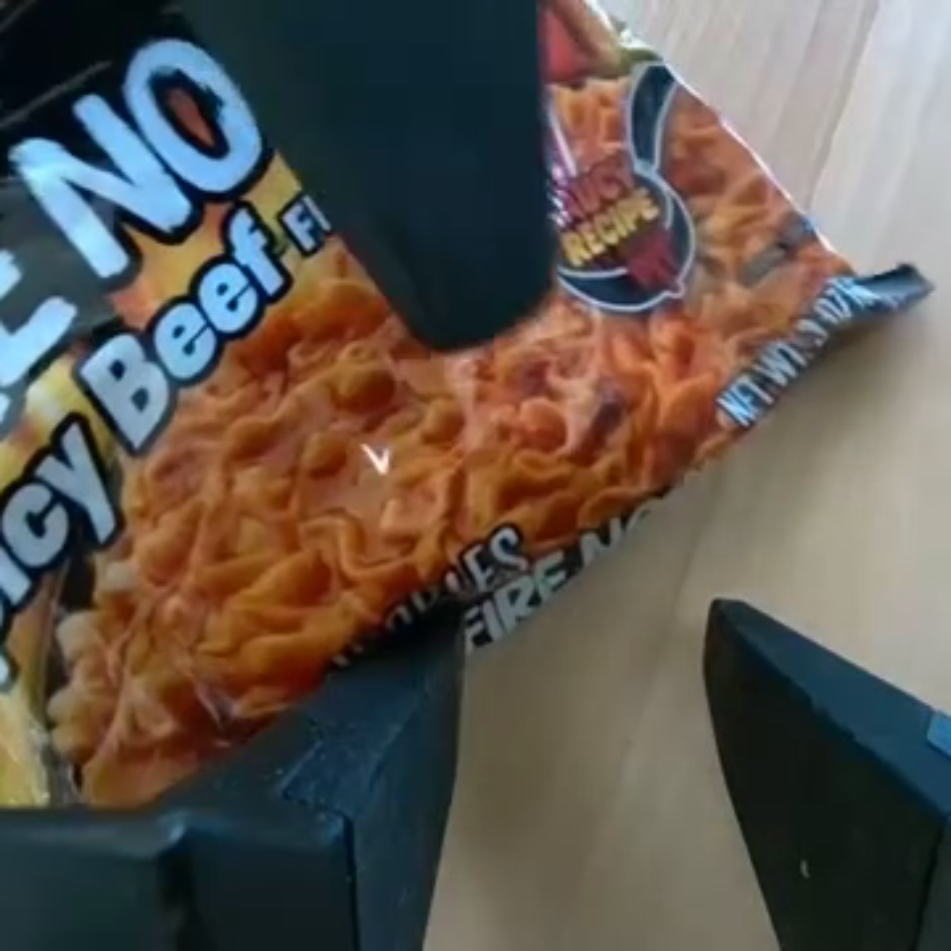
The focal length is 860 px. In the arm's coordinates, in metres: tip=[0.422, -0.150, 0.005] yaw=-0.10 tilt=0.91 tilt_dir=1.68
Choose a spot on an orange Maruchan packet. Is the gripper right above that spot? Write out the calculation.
Orange Maruchan packet: at (51, 373)
Where the gripper would land: (580, 633)
Error right in the image: about -0.040 m
Error up in the image: about 0.010 m
Image right, in the arm's axes = (cos(yaw), sin(yaw)) = (cos(-0.10), sin(-0.10)) = (0.995, -0.100)
Image up, in the arm's axes = (-sin(yaw), cos(yaw)) = (0.100, 0.995)
Move = error right * image right + error up * image up = -0.040 * (0.995, -0.100) + 0.010 * (0.100, 0.995) = (-0.039, 0.014) m
Target = tip + move = (0.422, -0.150) + (-0.039, 0.014) = (0.383, -0.136) m
Distance to move = sqrt((-0.039)^2 + 0.014^2) = 0.041 m
Lined up (within 0.02 m)? 0.041 >= 0.02, so no
